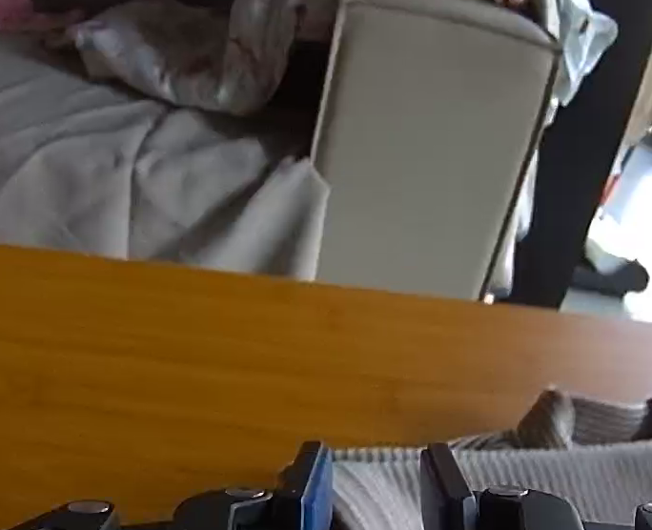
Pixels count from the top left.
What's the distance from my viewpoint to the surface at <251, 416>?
The surface at <251, 416> sits 0.291 meters from the camera.
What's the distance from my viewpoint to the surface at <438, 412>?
The surface at <438, 412> sits 0.316 meters from the camera.
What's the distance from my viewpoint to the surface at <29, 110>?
The surface at <29, 110> sits 0.780 meters from the camera.
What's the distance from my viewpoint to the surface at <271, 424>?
The surface at <271, 424> sits 0.288 meters from the camera.
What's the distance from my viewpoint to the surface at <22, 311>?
The surface at <22, 311> sits 0.322 meters from the camera.
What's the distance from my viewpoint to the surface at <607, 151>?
The surface at <607, 151> sits 1.322 meters from the camera.
